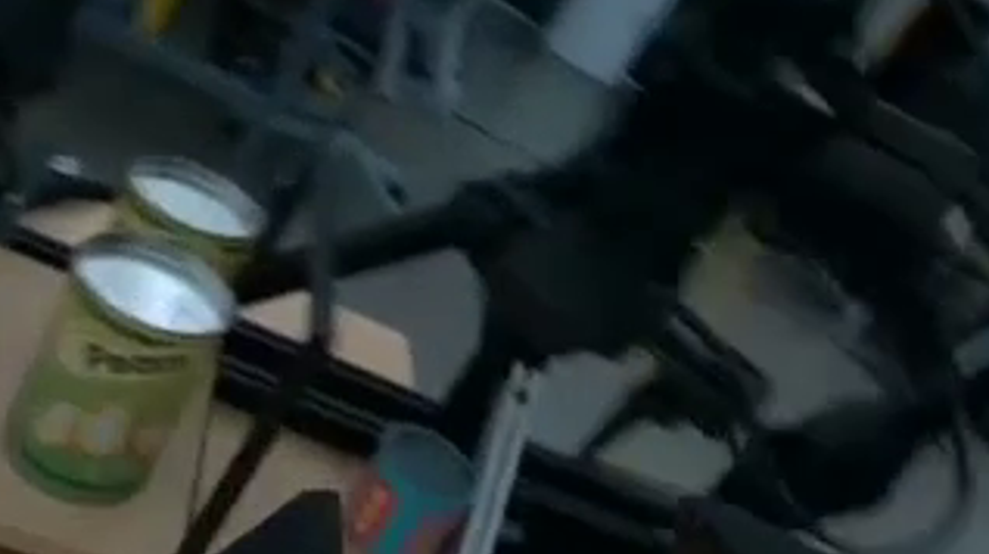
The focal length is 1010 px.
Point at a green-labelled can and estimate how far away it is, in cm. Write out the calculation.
Position in the image: (185, 206)
Endpoints: (126, 183), (257, 240)
Apparent span = √((257 − 126)² + (240 − 183)²) = 143 px
Actual span ≈ 6.5 cm
Distance = focal length × actual span / apparent span = 1010 × 6.5 / 143 = 45.9 cm
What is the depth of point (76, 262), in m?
0.40
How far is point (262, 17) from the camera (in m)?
3.17
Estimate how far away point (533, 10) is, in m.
5.06
